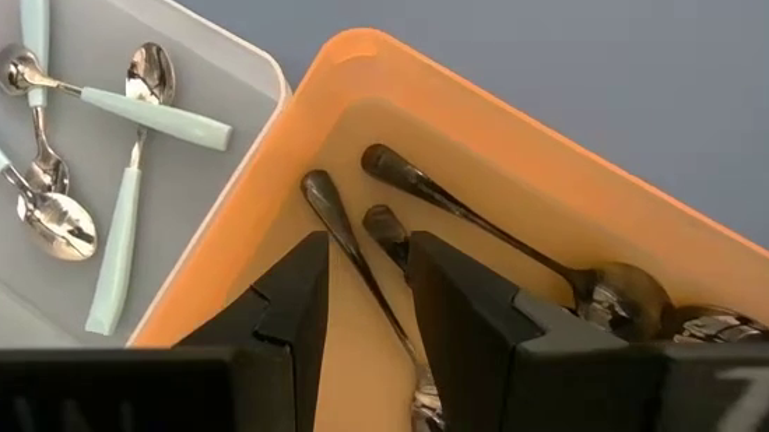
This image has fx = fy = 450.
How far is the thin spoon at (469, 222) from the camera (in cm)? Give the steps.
Actual size ~ 15.3 cm
Endpoints: (364, 170), (661, 319)
Size in pixels = sqrt((661 - 364)**2 + (319 - 170)**2) = 332 px
Depth = focal length * actual size / size in pixels = 450 * 15.3 / 332 = 20.7 cm
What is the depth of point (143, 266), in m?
0.24
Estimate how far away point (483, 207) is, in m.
0.23
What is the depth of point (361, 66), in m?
0.20
